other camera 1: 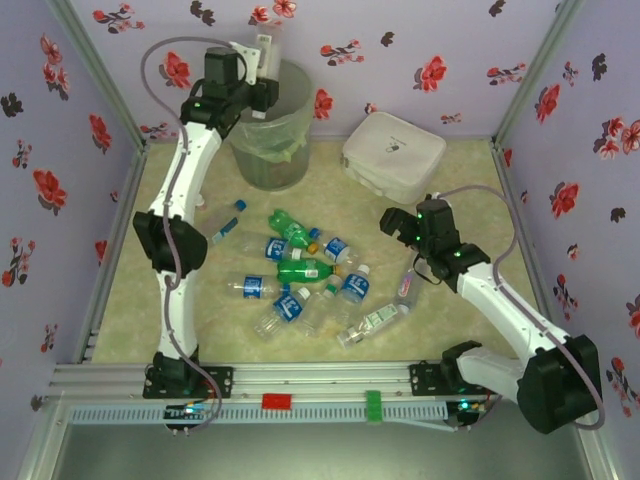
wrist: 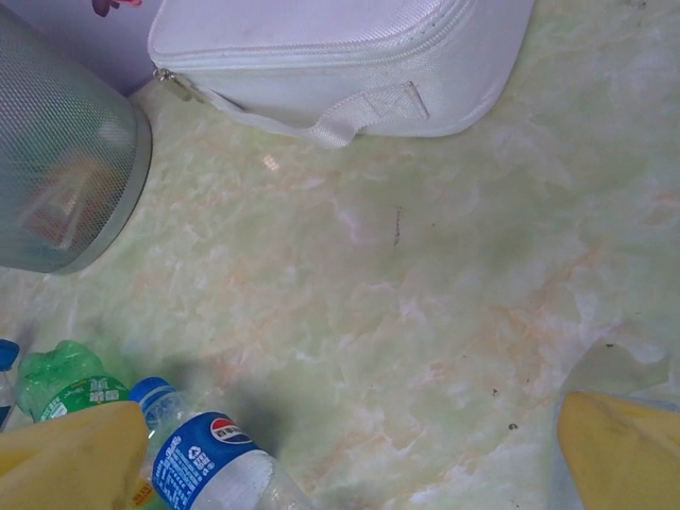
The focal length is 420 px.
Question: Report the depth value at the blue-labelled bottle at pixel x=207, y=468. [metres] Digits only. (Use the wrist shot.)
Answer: 0.222

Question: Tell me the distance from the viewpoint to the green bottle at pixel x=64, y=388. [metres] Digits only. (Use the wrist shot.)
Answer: 0.295

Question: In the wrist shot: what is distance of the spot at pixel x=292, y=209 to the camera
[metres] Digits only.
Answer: 0.319

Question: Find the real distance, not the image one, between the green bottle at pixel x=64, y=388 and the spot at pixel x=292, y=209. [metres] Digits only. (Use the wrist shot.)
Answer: 0.210

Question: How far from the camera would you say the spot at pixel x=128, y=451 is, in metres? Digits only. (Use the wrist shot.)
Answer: 0.088

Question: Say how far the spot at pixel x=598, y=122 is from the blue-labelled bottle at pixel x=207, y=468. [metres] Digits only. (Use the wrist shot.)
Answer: 0.290

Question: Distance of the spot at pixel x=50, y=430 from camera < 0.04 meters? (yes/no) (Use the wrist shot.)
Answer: No.

